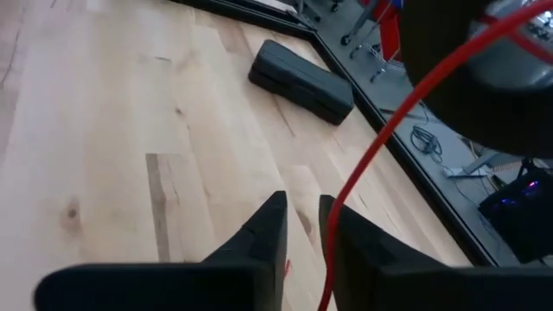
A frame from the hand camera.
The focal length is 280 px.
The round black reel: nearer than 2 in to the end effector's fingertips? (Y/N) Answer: N
